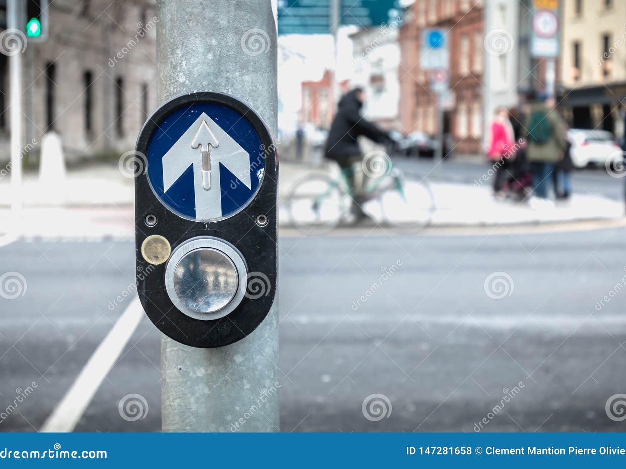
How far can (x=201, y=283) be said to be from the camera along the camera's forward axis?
1.48 metres

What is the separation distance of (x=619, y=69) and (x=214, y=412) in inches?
1494

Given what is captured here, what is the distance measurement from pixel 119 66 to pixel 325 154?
22169mm

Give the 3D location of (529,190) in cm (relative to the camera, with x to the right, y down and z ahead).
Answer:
(385, -78, 1592)

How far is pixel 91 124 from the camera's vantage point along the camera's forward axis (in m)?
30.4

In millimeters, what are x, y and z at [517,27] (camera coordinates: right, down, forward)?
(10432, -10577, 45742)

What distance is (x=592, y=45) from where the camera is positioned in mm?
39796

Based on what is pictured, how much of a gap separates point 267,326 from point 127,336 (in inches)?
171

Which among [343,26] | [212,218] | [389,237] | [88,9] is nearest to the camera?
[212,218]

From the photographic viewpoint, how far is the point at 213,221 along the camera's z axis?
149 centimetres

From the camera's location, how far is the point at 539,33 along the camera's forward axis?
16250 millimetres

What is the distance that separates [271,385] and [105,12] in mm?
27265

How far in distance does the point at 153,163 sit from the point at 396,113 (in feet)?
219

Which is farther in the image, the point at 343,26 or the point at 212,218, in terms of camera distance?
the point at 343,26

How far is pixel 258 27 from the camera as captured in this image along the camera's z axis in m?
1.63

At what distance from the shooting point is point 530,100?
1503 centimetres

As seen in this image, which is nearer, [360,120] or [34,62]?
[360,120]

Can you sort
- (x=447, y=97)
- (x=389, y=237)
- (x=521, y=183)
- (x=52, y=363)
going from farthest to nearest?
(x=447, y=97) → (x=521, y=183) → (x=389, y=237) → (x=52, y=363)

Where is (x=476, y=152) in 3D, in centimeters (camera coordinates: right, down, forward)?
(912, -458, 5012)

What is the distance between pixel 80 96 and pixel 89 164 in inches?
87.2

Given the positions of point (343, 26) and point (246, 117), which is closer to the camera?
point (246, 117)

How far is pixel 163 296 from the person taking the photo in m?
1.50

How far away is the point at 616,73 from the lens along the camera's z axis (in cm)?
3698
